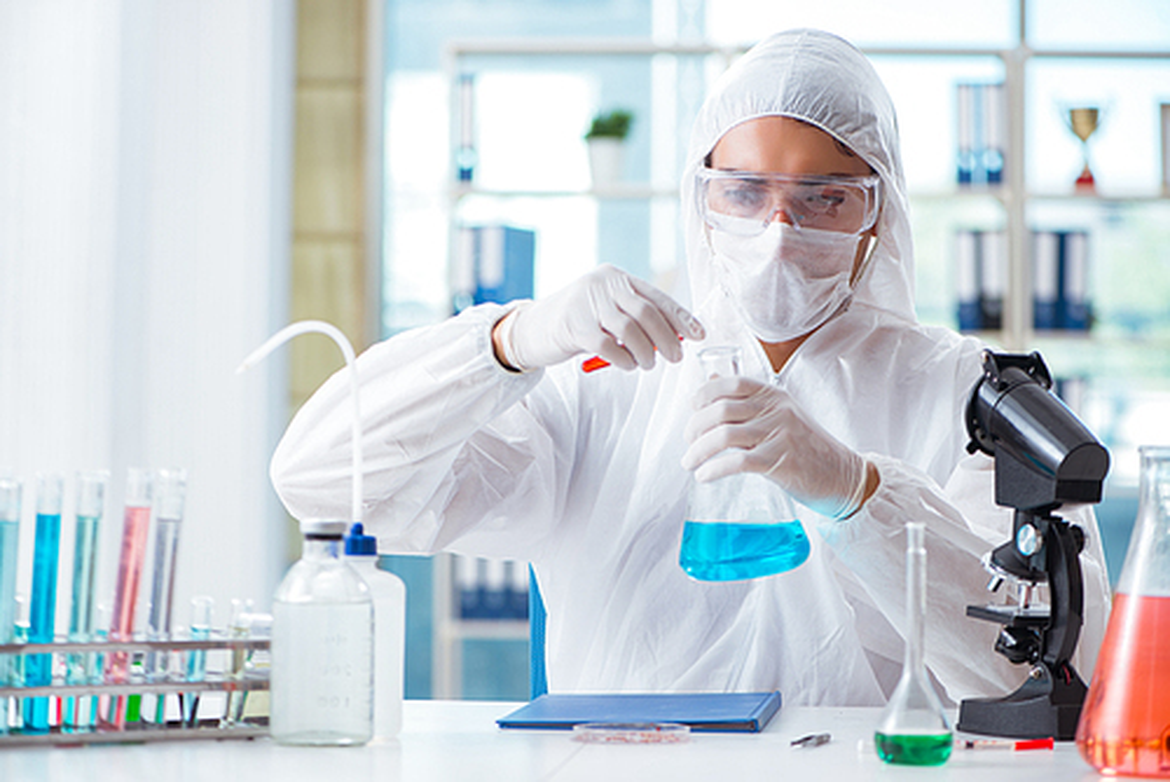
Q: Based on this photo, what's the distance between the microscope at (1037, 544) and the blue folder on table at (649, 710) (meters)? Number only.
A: 0.35
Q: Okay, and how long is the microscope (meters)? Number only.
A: 0.30
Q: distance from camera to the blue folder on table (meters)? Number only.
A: 1.59
